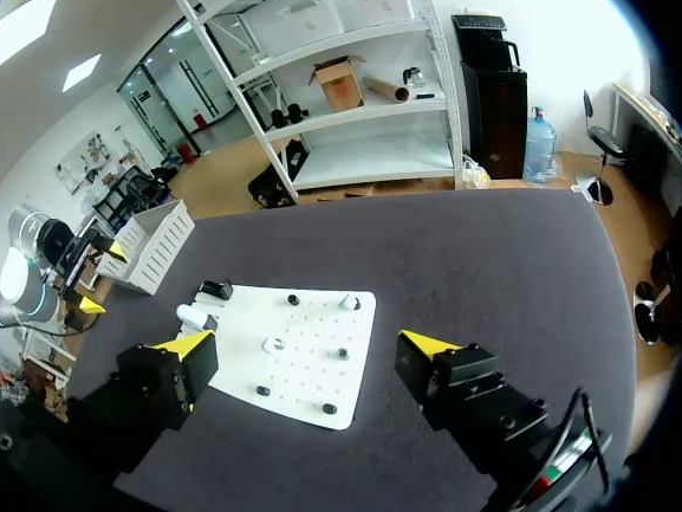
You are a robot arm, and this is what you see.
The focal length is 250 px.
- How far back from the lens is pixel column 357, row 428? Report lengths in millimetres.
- about 204 millimeters
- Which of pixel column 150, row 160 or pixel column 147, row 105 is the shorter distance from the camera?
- pixel column 147, row 105
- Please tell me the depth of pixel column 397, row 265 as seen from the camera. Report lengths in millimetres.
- about 313 millimeters
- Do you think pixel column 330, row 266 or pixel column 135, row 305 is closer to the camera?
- pixel column 330, row 266
